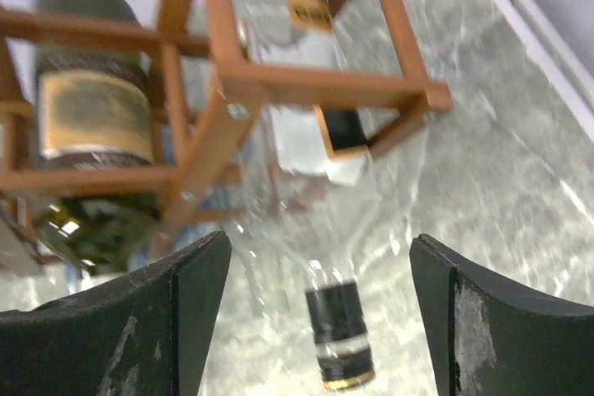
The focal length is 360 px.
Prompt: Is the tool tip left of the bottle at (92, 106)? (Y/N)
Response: N

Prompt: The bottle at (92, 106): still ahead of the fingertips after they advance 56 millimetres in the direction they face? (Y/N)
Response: Y

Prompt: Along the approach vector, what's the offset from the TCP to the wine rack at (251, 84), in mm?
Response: 42 millimetres

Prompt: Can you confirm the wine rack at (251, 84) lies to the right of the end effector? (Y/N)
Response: N

